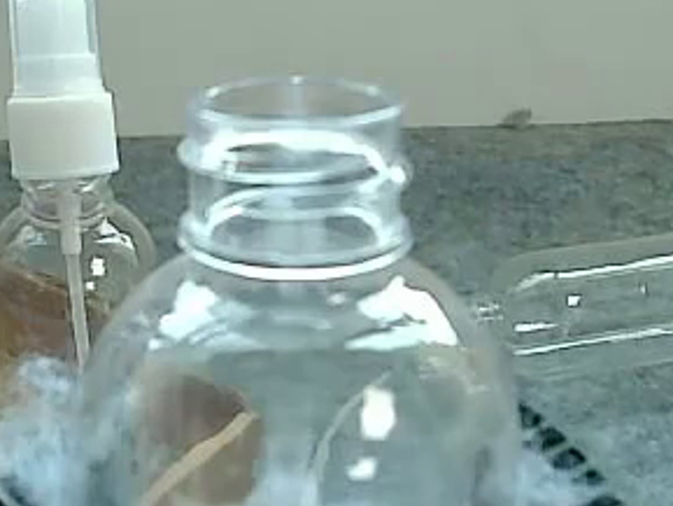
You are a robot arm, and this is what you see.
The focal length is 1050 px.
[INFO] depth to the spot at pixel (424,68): 48 cm.
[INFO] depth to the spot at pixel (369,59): 47 cm.
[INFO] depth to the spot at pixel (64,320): 23 cm.
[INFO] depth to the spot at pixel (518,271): 41 cm.
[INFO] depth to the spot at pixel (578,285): 41 cm.
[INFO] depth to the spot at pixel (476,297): 39 cm.
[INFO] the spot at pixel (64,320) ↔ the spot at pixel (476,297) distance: 20 cm.
